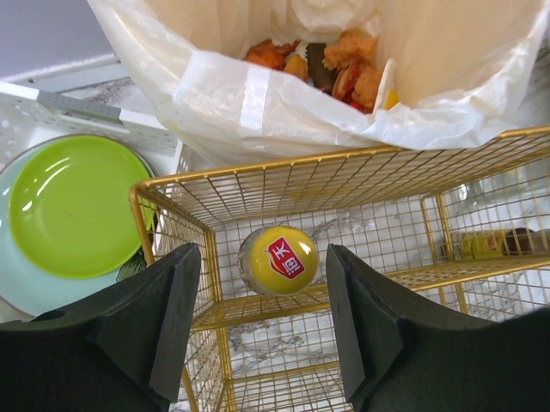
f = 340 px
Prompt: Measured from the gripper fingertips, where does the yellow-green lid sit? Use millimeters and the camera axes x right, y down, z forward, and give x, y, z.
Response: (10, 4, 8)

